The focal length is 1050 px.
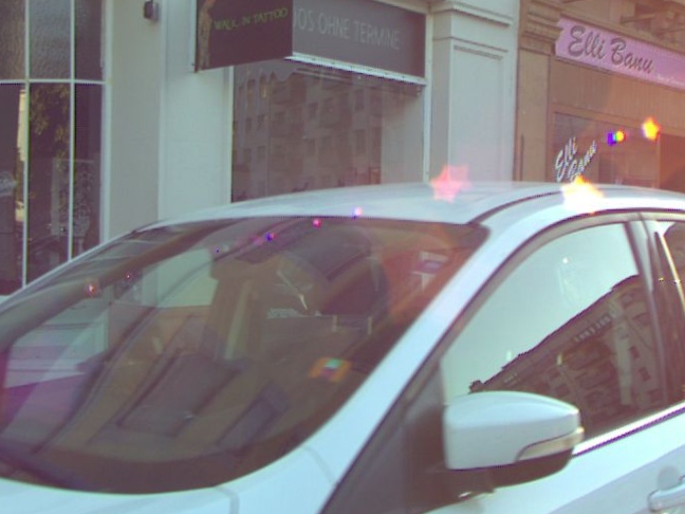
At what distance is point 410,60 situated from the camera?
33.9 feet

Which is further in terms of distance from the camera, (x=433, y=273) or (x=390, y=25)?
(x=390, y=25)

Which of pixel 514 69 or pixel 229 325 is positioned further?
pixel 514 69

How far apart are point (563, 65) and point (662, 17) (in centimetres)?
261

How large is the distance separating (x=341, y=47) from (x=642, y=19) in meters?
5.47

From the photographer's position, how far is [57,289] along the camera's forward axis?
8.99ft

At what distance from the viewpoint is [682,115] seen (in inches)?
557

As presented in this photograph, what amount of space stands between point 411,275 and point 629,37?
38.4ft

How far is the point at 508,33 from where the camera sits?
1116 cm

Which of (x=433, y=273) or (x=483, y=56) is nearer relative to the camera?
(x=433, y=273)

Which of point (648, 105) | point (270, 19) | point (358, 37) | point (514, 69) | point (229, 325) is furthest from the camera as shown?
point (648, 105)

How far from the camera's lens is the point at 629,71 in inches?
511

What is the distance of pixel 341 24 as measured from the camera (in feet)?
31.3

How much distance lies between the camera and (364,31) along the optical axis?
984 cm

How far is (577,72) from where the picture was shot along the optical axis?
39.4 ft

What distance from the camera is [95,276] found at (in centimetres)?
293

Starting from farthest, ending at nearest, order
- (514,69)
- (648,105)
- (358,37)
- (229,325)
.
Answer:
(648,105)
(514,69)
(358,37)
(229,325)

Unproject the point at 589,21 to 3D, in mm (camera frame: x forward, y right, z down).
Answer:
(12396, 2692, -2538)

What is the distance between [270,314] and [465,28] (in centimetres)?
747

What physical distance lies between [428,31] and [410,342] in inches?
299

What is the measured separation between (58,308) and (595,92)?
10.5 m

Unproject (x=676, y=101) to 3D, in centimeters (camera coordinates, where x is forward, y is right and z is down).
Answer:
(1397, 405, -187)

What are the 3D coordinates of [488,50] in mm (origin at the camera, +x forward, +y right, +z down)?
(10934, 1412, -1997)
